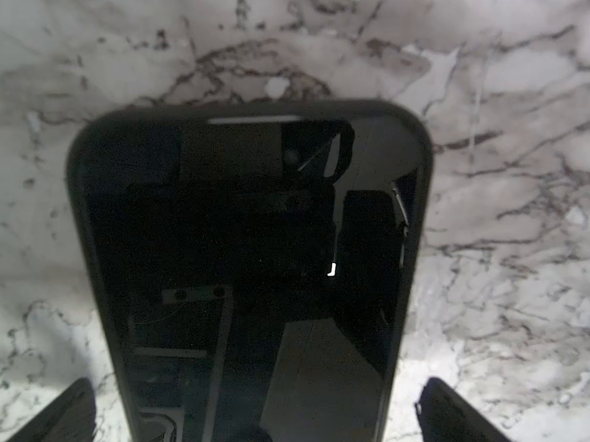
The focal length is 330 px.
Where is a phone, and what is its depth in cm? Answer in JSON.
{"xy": [249, 215], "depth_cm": 7.9}
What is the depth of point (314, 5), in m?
0.067
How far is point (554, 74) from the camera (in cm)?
7.6
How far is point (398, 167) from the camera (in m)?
0.079
